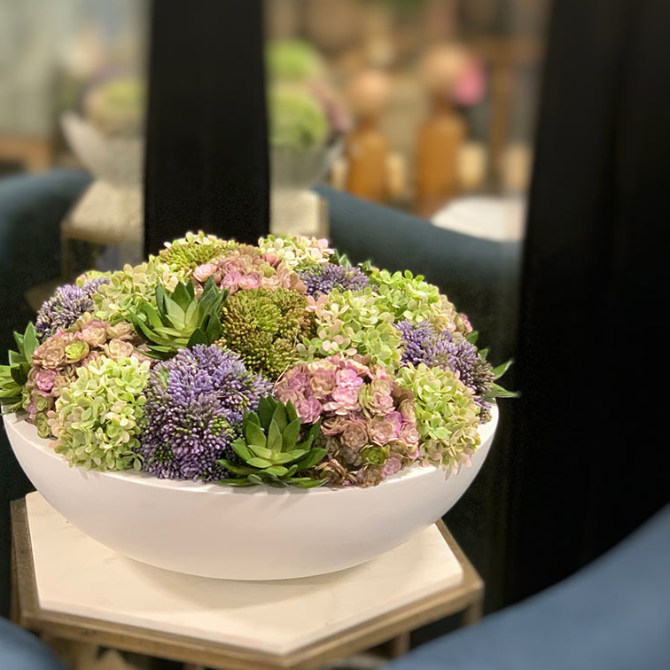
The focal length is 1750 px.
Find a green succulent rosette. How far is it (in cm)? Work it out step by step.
Position in the image: (274, 448)
Edges: (218, 460), (322, 447)
Apparent span = sqrt((322 - 218)**2 + (460 - 447)**2) = 105 px
Actual span ~ 7.6 cm
Distance from the camera = focal length * actual span / apparent span = 1750 * 7.6 / 105 = 126.7 cm
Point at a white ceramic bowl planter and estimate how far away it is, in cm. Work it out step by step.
Position in the image: (240, 513)
Edges: (31, 481), (435, 520)
Apparent span = sqrt((435 - 31)**2 + (520 - 481)**2) = 406 px
Actual span ~ 30.3 cm
Distance from the camera = focal length * actual span / apparent span = 1750 * 30.3 / 406 = 130.6 cm
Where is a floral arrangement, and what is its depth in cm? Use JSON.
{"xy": [250, 370], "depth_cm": 134.1}
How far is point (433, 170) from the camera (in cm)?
178.4
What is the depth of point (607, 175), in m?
1.81
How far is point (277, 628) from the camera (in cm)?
133.1
